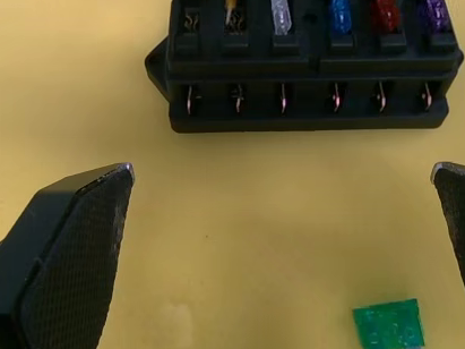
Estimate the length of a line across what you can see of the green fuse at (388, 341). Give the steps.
Physical size ≈ 1.7 cm
Edges: (362, 346), (422, 335)
Size in the image = √((422 − 362)² + (346 − 335)²) = 61 px
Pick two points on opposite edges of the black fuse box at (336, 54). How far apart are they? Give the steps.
Physical size ≈ 10.9 cm
Edges: (147, 57), (462, 53)
Size in the image = √((462 − 147)² + (57 − 53)²) = 315 px
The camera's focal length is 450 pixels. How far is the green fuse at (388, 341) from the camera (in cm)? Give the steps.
Depth = focal length × physical size / size in the image = 450 × 1.7 / 61 = 12.5 cm
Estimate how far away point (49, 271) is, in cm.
6.2
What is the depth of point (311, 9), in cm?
14.6
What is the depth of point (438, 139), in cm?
16.0
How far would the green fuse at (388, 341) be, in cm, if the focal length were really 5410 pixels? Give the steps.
Depth = focal length × physical size / size in the image = 5410 × 1.7 / 61 = 150.8 cm
